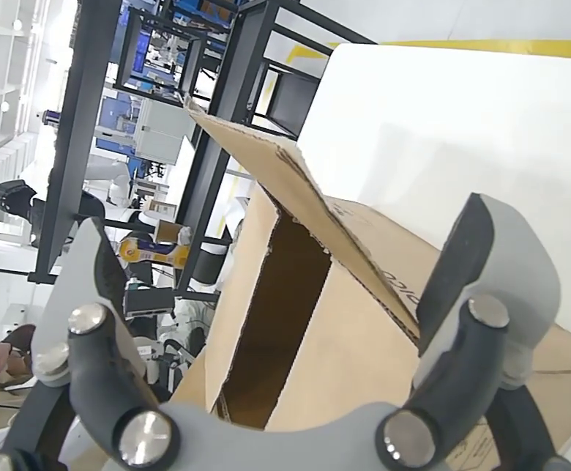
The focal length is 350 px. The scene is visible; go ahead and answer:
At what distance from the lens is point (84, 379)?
7.3 cm

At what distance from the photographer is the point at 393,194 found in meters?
0.433

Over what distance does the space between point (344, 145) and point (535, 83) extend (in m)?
0.311

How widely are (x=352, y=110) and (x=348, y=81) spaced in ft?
0.217

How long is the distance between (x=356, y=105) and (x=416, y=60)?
0.449 ft

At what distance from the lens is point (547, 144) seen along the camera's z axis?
0.859 feet

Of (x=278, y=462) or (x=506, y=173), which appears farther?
(x=506, y=173)

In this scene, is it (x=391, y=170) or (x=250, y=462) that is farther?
(x=391, y=170)

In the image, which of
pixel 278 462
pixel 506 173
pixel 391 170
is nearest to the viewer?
pixel 278 462

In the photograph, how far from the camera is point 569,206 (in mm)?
242

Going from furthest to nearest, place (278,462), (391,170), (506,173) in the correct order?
(391,170) > (506,173) > (278,462)

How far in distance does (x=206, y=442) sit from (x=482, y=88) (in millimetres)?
376

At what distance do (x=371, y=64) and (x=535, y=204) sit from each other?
354 millimetres

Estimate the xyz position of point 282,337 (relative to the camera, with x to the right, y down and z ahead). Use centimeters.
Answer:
(-0.3, 12.9, 47.9)

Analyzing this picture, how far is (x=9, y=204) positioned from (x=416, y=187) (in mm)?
1671

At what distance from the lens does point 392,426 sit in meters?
0.063

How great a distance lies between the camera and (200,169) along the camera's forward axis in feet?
3.494

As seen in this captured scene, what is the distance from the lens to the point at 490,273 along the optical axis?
3.04 inches

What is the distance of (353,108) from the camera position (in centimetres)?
54.5

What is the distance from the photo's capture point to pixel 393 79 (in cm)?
46.0

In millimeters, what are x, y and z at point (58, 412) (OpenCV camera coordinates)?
(-48, 37, 81)

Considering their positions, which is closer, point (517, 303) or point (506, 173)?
point (517, 303)

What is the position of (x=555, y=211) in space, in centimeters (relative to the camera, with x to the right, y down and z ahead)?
(20.2, -1.5, 25.2)
